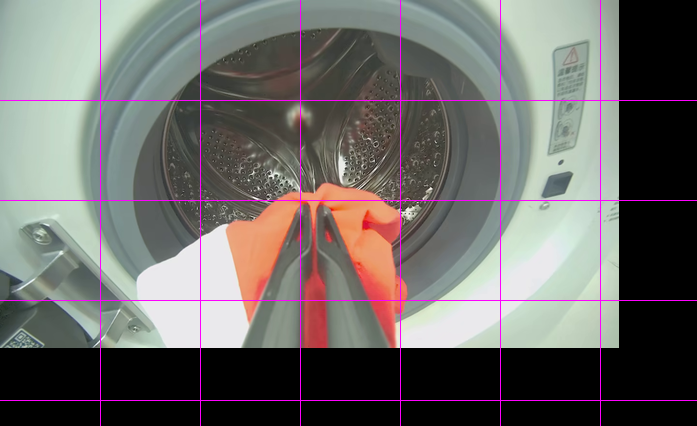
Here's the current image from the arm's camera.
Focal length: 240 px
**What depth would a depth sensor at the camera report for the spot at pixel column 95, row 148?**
13.9 centimetres

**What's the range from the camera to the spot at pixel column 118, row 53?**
12.1 centimetres

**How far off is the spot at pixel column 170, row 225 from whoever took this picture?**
23.4 centimetres

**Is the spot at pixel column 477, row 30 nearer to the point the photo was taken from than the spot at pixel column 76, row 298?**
yep

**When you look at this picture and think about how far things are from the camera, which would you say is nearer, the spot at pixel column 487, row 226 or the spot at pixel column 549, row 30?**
the spot at pixel column 549, row 30

